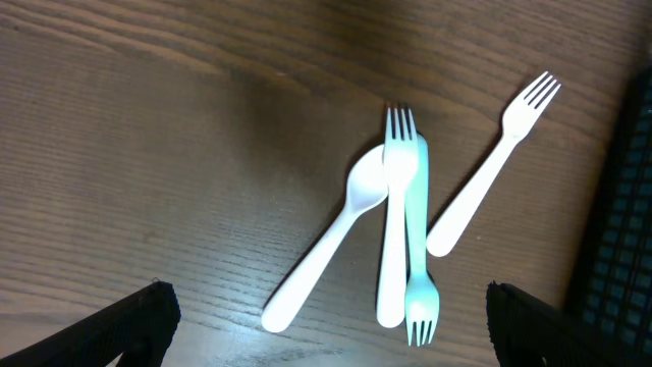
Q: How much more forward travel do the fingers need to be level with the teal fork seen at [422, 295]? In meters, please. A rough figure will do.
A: 0.11
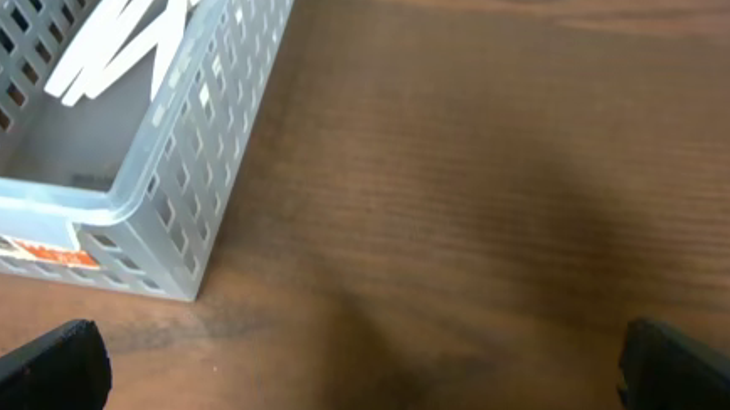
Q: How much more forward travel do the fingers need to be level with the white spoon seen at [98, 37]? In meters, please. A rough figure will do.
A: 0.20
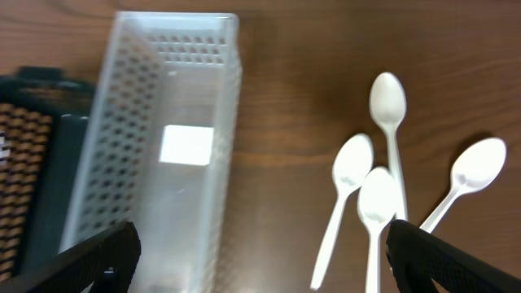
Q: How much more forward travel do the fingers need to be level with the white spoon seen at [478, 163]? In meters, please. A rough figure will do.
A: 0.17
